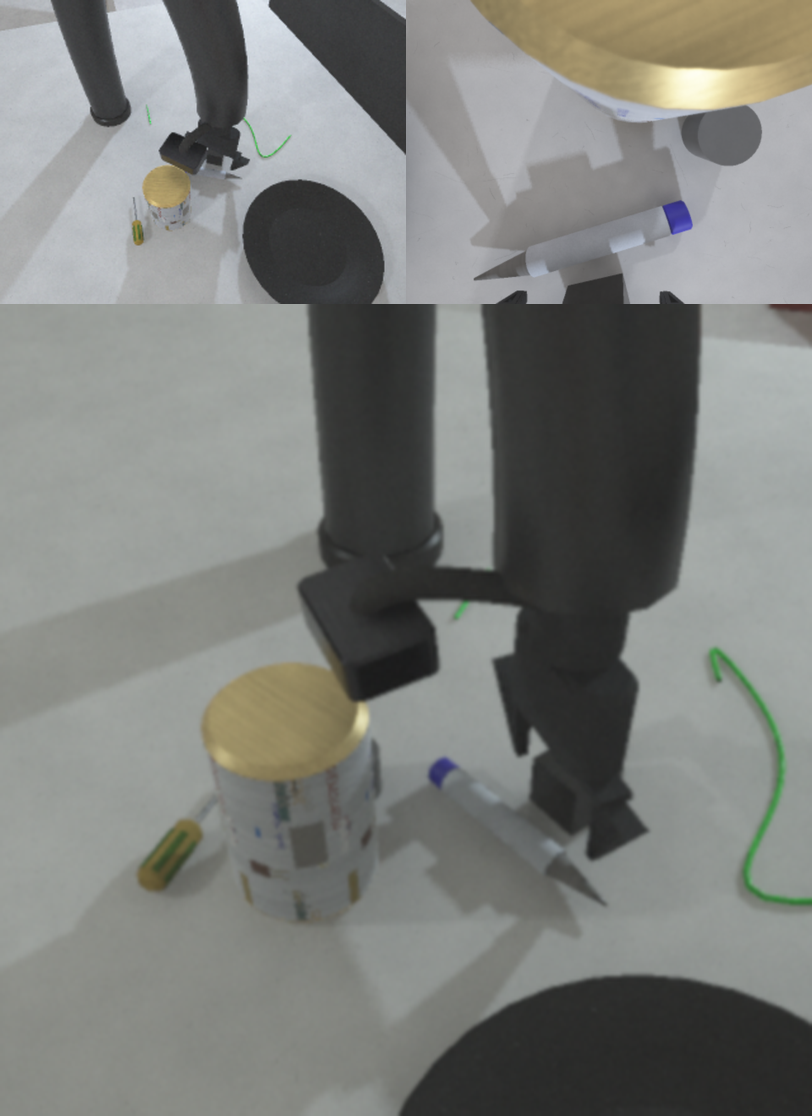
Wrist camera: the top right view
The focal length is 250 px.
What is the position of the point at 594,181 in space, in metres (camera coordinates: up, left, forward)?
(-0.017, 0.007, 0.141)

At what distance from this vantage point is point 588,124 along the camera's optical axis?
13.8 centimetres

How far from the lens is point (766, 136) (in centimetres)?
13.5

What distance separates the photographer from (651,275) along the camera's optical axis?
0.478ft

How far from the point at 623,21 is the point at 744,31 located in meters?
0.014

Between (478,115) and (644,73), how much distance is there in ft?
0.443

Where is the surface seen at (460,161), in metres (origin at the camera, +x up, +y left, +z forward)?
(-0.005, 0.082, 0.143)

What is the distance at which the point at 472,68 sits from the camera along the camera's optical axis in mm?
138

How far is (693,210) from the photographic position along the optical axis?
141mm

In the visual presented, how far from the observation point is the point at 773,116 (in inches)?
5.26

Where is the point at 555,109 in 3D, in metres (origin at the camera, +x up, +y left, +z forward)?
(0.023, 0.029, 0.138)

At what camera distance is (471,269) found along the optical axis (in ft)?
0.490

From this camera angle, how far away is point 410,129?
0.467 feet

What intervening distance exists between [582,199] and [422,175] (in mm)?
90

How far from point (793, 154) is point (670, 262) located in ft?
0.309

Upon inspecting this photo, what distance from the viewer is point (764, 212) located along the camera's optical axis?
0.139 metres

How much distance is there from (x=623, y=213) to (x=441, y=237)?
0.105 metres
